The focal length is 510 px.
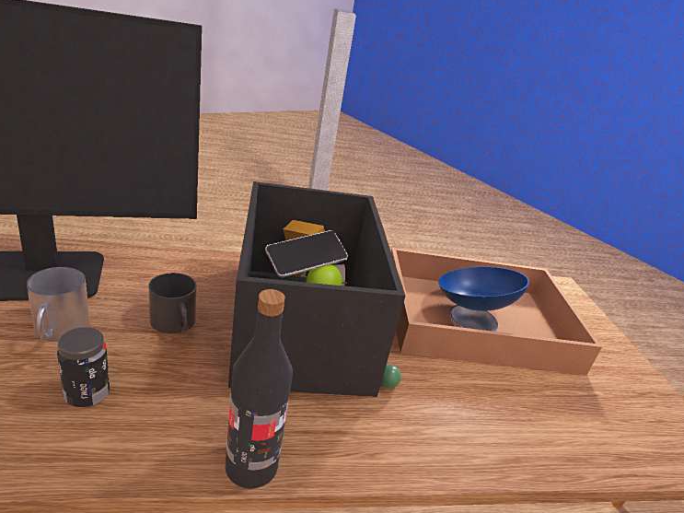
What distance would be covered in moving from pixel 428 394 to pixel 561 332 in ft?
1.383

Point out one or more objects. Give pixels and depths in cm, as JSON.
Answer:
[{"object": "phone", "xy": [306, 253], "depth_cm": 97.8}, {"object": "mug", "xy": [172, 308], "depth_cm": 92.2}, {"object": "bowl", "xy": [483, 286], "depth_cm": 119.7}, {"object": "monitor", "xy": [79, 127], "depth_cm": 90.2}]

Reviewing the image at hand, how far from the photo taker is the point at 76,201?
96.8 cm

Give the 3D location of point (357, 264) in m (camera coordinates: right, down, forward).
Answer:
(0.036, 0.019, 1.146)

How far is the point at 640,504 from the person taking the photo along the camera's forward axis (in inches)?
60.53

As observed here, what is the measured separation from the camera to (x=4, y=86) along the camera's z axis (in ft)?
2.750

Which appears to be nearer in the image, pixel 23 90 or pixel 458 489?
pixel 458 489

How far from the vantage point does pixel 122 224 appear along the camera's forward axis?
245.2 cm

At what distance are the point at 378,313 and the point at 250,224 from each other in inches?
11.25

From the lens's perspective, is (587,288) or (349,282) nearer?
(349,282)

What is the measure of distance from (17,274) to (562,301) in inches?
45.87

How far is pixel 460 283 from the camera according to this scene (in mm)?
1202

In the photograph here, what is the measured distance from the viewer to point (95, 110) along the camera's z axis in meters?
0.895

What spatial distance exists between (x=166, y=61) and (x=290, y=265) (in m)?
0.419

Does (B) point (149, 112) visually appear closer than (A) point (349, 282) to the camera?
Yes

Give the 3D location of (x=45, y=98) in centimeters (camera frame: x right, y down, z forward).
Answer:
(-50.4, -26.9, 86.4)

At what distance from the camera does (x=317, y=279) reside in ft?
3.174

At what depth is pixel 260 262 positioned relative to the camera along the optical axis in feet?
3.814
